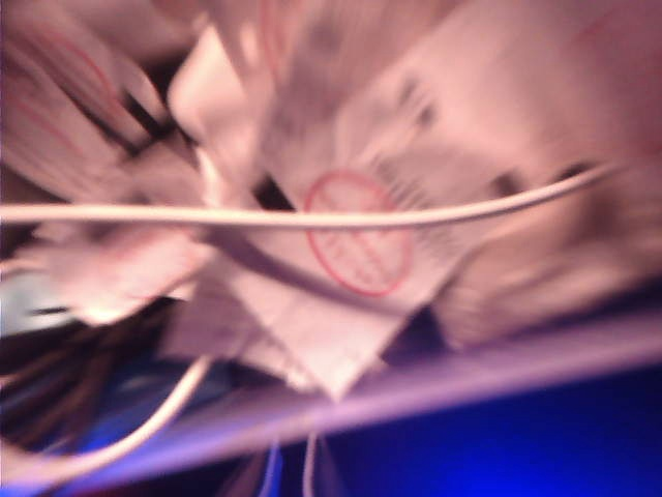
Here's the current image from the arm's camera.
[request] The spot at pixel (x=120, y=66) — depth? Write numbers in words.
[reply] thirteen centimetres
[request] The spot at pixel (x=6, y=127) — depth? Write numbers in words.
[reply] thirteen centimetres
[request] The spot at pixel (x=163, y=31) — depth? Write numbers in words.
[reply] twelve centimetres
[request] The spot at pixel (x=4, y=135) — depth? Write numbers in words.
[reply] thirteen centimetres
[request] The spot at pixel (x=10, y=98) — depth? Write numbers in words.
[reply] thirteen centimetres
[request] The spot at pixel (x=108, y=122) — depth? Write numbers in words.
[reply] thirteen centimetres
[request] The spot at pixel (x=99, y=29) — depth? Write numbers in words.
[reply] twelve centimetres
